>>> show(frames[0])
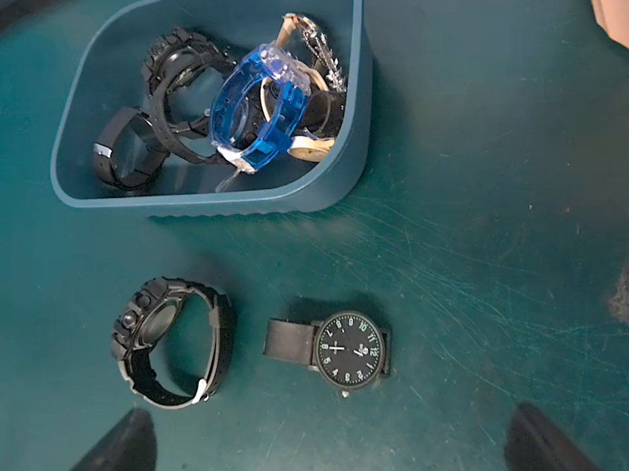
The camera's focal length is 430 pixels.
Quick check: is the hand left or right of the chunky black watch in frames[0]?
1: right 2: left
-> 1: right
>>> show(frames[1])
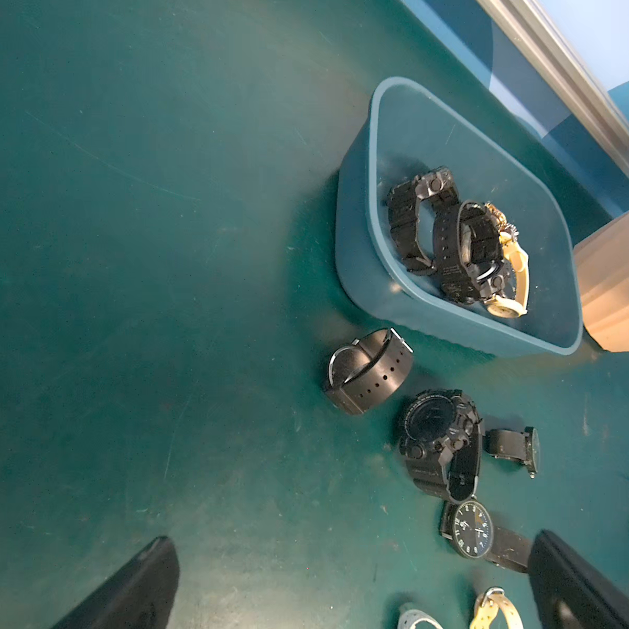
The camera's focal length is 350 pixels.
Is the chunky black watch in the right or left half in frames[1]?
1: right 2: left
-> 1: right
